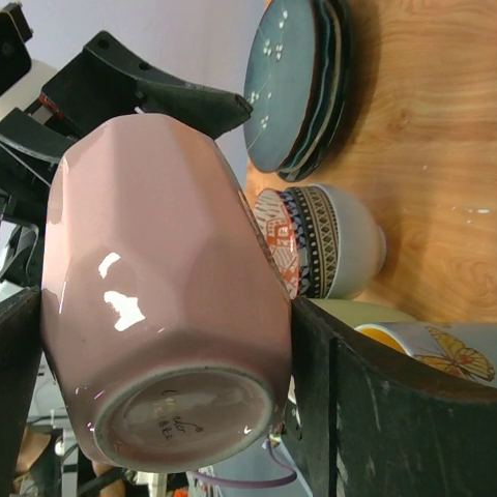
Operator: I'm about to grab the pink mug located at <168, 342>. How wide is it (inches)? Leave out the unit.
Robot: 2.6
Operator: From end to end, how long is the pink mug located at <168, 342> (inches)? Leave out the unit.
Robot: 4.7
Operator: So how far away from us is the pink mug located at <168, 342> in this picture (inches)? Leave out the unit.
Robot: 3.9
